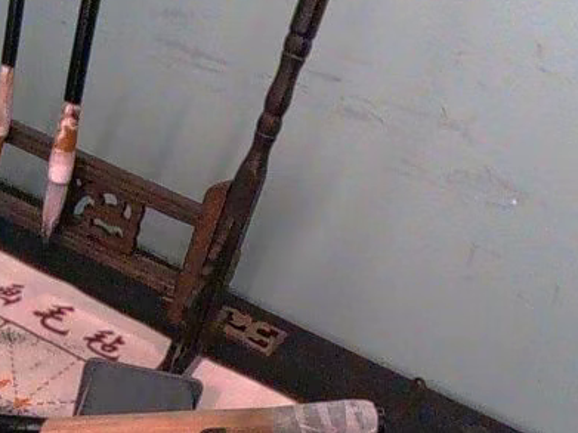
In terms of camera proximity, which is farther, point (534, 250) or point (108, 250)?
point (534, 250)

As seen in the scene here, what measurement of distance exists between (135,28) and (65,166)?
15.4cm

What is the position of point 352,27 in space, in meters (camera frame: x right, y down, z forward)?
(0.041, -0.120, 0.378)

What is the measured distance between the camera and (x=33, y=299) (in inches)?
14.41

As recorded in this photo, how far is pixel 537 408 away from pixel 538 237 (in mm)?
132

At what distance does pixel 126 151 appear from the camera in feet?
1.498

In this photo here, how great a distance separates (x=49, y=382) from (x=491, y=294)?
0.934 ft

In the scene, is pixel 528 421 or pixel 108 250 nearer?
pixel 108 250

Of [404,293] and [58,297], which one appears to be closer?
[58,297]

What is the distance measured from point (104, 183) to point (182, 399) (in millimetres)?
139

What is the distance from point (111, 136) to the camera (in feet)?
1.499

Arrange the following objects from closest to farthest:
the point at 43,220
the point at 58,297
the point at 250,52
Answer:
1. the point at 43,220
2. the point at 58,297
3. the point at 250,52

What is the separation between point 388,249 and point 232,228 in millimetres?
144

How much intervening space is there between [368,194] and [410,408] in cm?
15.2

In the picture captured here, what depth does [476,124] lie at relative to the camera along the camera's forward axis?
14.57 inches

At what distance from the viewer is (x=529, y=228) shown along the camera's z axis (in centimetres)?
37.7

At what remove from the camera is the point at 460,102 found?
0.369 meters

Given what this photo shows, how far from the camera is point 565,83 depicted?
0.347 metres

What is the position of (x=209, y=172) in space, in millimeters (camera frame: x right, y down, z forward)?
(-58, -32, 439)

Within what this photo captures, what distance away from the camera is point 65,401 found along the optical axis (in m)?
0.301

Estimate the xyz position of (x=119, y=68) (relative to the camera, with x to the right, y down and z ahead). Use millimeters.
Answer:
(-123, -107, 439)

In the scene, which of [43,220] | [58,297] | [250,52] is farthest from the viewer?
[250,52]

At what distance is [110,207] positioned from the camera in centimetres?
33.2
